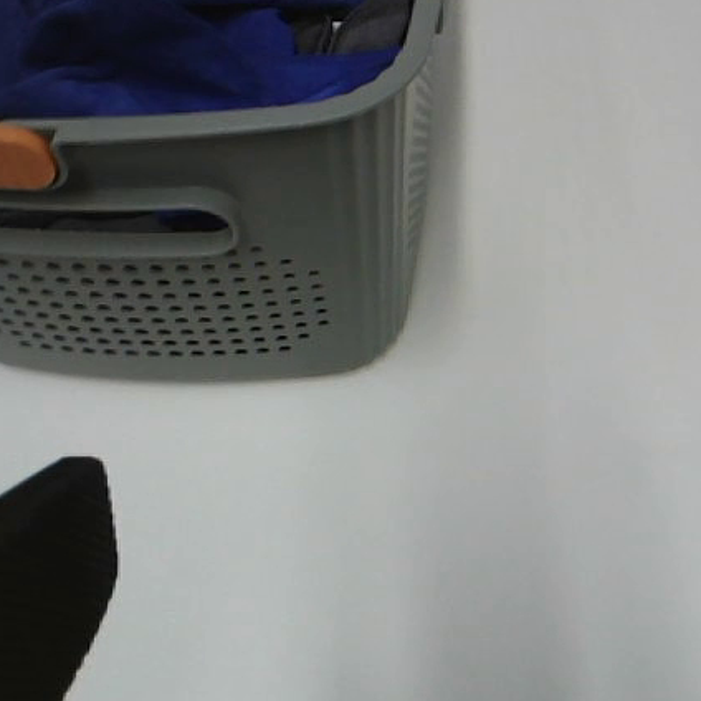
Q: Does the left half of the photo contain less or more of the deep royal-blue soft towel at (x=161, y=22) than the right half?
A: more
Q: To centre the deep royal-blue soft towel at (x=161, y=22) in a zoomed-in view, which direction should the view window pan, left or right?
A: left
